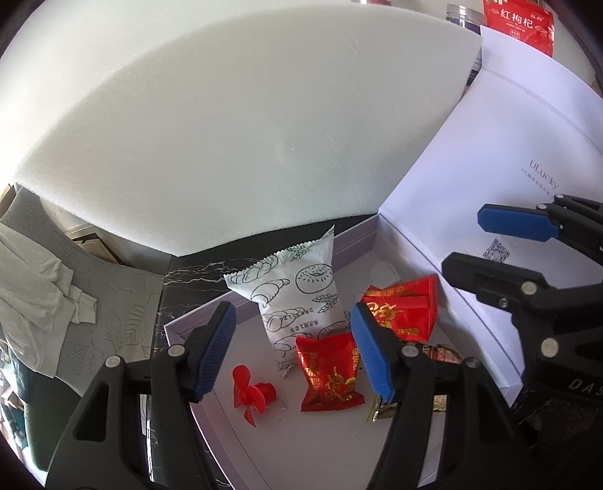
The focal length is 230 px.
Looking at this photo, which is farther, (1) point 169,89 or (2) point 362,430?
(2) point 362,430

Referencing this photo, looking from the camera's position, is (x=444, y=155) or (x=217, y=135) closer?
(x=217, y=135)

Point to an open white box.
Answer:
(263, 444)

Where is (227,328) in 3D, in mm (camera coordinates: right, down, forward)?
(-31, 40, 99)

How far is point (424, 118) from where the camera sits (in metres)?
0.168

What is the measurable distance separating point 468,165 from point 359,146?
0.103m

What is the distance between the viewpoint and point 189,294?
0.802ft

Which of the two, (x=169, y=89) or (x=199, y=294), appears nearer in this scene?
(x=169, y=89)

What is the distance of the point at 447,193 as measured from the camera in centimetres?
16.6

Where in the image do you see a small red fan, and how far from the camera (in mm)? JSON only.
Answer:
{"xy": [250, 394], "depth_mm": 145}

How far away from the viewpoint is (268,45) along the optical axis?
0.301ft

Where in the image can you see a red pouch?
[519, 22]

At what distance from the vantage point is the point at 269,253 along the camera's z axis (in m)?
0.266

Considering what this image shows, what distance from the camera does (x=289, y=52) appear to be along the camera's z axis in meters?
0.099

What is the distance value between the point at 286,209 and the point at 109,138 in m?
0.180

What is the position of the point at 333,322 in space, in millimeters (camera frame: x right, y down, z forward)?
(29, 60, 164)

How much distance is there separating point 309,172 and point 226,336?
0.151 m

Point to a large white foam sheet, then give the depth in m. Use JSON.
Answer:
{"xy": [234, 132], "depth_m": 0.137}

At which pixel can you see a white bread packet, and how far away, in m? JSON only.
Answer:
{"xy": [297, 290], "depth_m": 0.154}

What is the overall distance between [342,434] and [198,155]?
0.245 m

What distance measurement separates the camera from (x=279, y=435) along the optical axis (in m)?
0.145

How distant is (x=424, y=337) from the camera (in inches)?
5.96

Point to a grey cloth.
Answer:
[41, 271]
